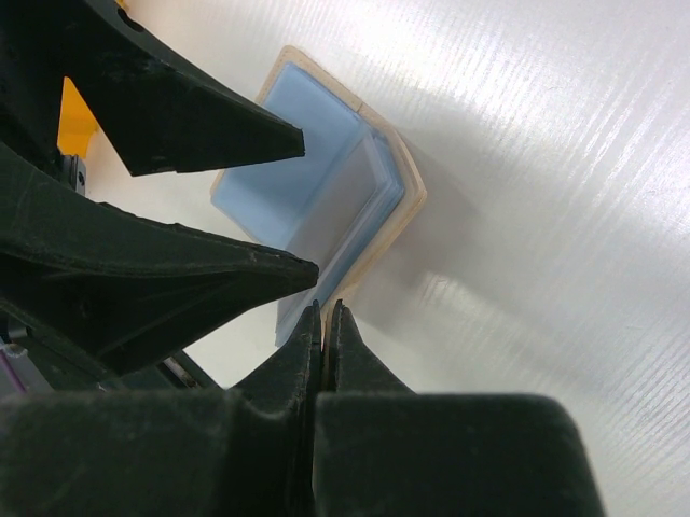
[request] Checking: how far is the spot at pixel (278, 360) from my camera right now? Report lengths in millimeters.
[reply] The spot at pixel (278, 360) sits about 97 millimeters away.
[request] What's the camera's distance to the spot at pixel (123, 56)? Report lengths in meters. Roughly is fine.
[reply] About 0.14 meters from the camera.
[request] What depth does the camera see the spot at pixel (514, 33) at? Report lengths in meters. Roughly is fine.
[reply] The depth is 0.18 meters.
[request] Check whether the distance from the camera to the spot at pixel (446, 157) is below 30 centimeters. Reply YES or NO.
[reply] YES.
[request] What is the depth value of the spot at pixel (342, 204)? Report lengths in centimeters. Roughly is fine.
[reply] The camera is 19 centimeters from the spot at pixel (342, 204).
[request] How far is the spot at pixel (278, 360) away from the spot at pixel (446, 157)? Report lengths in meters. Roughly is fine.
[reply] Close to 0.14 meters.
